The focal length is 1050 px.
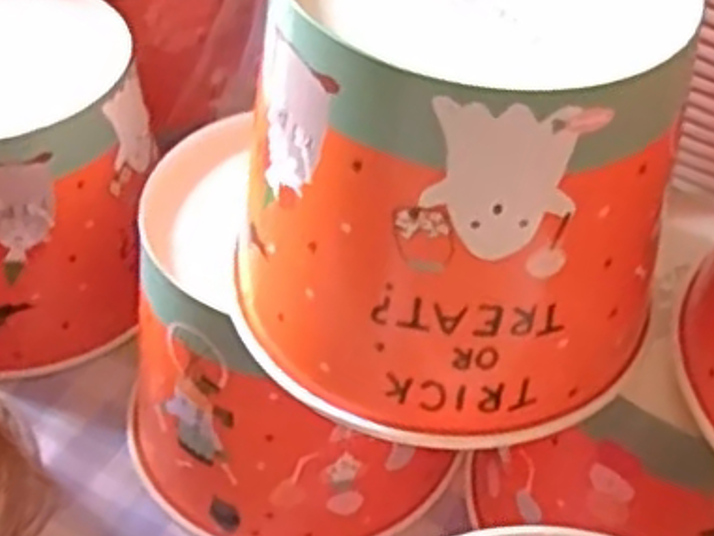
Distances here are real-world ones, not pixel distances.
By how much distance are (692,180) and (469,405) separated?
0.545ft

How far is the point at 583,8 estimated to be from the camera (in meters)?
0.319

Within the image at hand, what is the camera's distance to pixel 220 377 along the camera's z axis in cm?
41.9

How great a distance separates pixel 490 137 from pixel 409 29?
4.8 centimetres

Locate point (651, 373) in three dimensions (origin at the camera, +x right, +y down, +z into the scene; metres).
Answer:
(0.108, 0.039, 0.381)

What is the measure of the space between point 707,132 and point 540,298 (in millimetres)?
155

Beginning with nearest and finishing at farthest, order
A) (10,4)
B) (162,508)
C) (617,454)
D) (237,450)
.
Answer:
(617,454) → (237,450) → (162,508) → (10,4)

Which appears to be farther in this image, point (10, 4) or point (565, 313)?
point (10, 4)

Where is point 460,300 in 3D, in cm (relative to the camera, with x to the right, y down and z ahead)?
(3.1, 1.0, 31.7)

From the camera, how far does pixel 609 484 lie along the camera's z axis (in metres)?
0.399

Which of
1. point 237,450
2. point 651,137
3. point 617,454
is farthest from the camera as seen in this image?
point 237,450

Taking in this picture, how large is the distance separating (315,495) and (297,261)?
0.491 ft

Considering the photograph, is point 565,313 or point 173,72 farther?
point 173,72

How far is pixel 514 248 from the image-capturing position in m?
0.305

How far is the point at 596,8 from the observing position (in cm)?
31.7

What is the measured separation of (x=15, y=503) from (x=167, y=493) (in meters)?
0.066

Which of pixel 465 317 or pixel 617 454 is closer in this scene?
pixel 465 317

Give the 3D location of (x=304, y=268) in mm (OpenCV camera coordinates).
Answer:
(-16, 0, 338)

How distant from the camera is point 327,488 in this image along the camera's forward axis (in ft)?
1.478

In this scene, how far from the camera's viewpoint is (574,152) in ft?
0.940

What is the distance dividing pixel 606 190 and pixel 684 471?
0.549 feet

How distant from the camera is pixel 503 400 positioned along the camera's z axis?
0.347 metres

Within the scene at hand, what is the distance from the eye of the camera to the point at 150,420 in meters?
0.479
